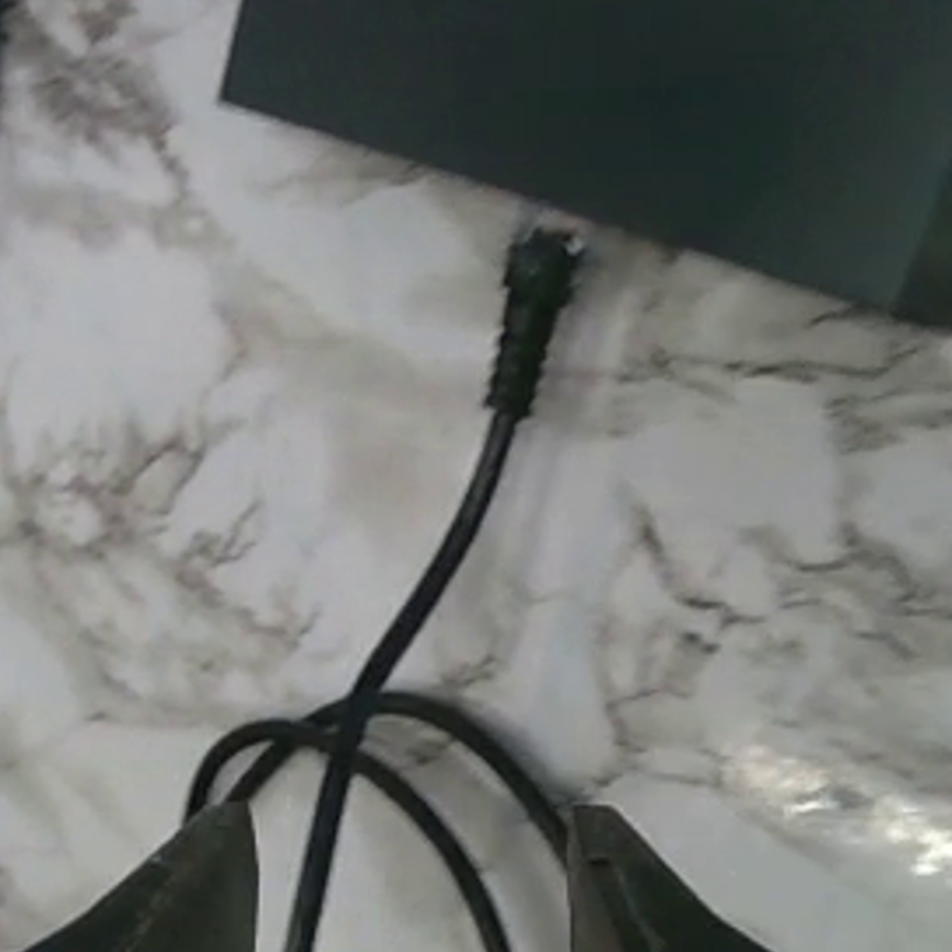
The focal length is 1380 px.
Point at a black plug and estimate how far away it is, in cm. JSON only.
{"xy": [544, 253], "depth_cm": 23.5}
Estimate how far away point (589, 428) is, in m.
0.251
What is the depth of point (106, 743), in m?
0.364
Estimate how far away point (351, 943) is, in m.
0.303
